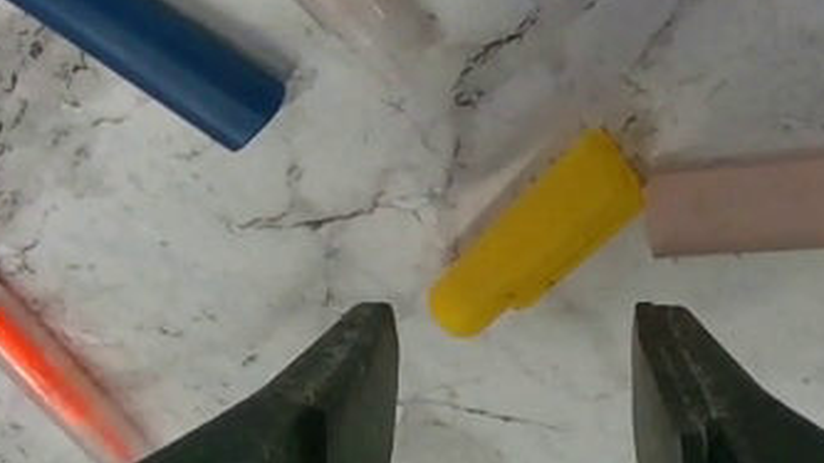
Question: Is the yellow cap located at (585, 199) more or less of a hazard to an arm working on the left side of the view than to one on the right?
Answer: less

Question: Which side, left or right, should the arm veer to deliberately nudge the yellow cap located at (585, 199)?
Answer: right

